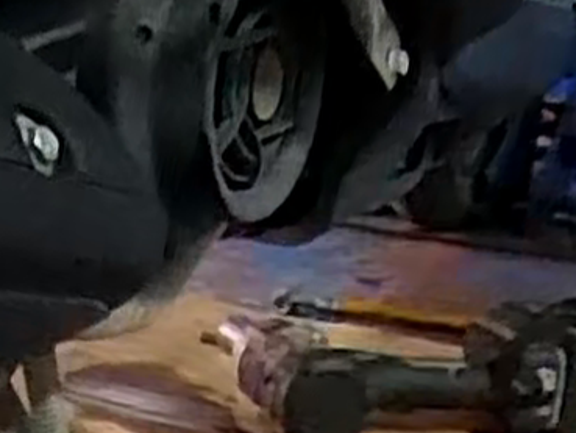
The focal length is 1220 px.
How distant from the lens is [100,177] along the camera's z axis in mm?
334

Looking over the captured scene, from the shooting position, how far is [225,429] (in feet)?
2.75

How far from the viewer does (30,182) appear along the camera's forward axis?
0.30 m

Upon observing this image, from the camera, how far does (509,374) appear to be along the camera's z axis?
32.47 inches

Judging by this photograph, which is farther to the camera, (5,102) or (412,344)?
(412,344)

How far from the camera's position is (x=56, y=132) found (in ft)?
1.08

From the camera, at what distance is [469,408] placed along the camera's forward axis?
84.0cm

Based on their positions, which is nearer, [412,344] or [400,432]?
[400,432]

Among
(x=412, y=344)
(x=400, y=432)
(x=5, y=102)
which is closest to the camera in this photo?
(x=5, y=102)

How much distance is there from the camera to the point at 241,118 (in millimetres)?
504

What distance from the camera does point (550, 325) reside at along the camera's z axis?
85.2cm

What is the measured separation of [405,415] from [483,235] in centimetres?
63.3

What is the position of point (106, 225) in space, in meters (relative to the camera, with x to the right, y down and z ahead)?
(-0.048, 0.002, 0.323)

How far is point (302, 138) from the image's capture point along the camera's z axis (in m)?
0.55

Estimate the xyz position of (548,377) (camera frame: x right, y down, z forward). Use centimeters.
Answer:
(17.2, 10.7, 83.2)

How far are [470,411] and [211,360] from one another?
0.23m

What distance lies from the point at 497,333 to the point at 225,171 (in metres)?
0.42

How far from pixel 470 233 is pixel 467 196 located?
2.02 inches

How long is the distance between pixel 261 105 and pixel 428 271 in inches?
35.84

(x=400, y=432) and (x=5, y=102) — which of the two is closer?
(x=5, y=102)

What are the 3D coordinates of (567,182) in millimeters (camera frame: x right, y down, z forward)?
(358, -43, 1635)

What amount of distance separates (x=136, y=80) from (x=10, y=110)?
13.4 cm

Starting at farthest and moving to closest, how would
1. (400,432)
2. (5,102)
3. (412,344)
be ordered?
1. (412,344)
2. (400,432)
3. (5,102)
